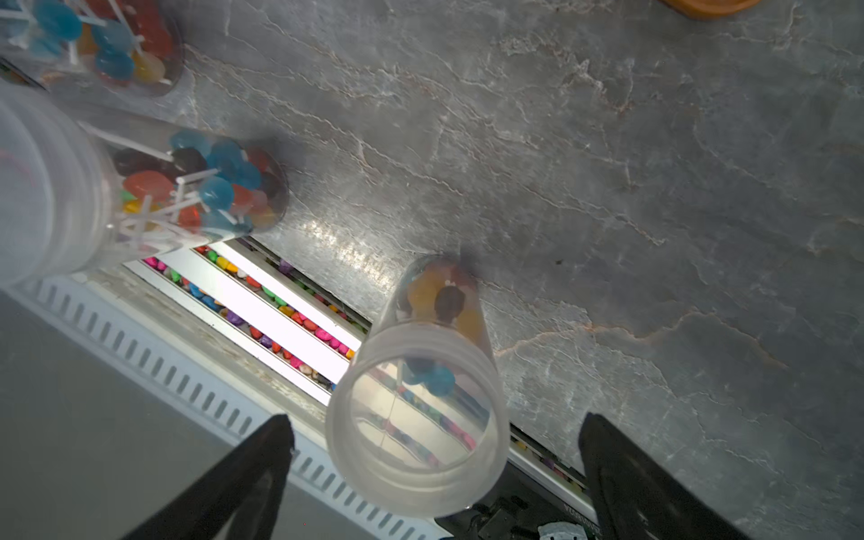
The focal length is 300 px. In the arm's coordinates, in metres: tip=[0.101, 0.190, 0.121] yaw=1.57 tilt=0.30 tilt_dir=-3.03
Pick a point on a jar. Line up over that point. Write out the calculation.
Jar: at (121, 186)
Spot straight below the gripper: (441, 313)
Gap right in the image ≈ -0.105 m
Gap up in the image ≈ 0.072 m
Image right, in the arm's axes = (cos(yaw), sin(yaw)) = (cos(1.57), sin(1.57)) = (0.001, 1.000)
Image up, in the arm's axes = (-sin(yaw), cos(yaw)) = (-1.000, 0.001)
Move = gap right * image right + gap up * image up = -0.105 * (0.001, 1.000) + 0.072 * (-1.000, 0.001) = (-0.072, -0.105) m
Target = tip + move = (0.101, 0.190) + (-0.072, -0.105) = (0.029, 0.085) m
Distance to move = sqrt((-0.072)^2 + (-0.105)^2) = 0.127 m
Lined up before the move (within 0.02 m)? 0.127 >= 0.02, so no
